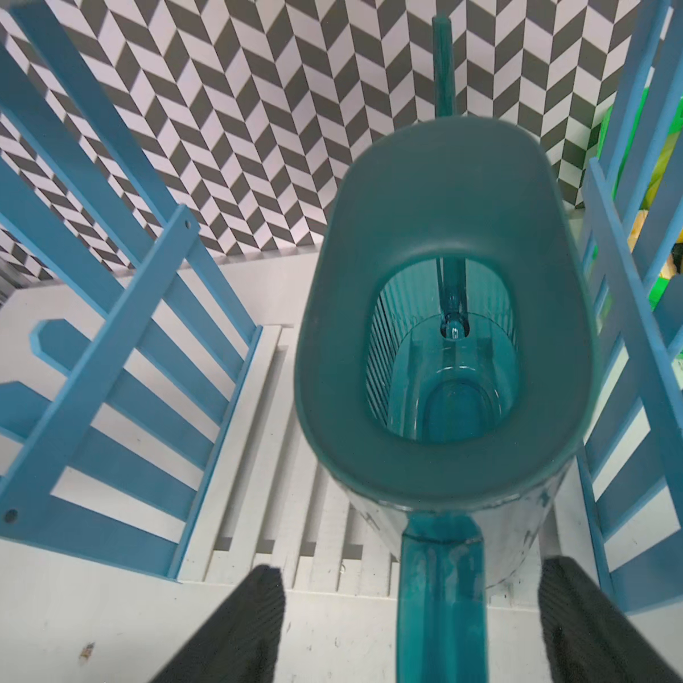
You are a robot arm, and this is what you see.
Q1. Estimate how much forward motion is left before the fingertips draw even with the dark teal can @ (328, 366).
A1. 42mm

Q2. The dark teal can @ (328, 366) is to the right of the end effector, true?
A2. no

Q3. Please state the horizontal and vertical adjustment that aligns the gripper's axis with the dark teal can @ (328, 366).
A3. left: 19mm, up: 31mm

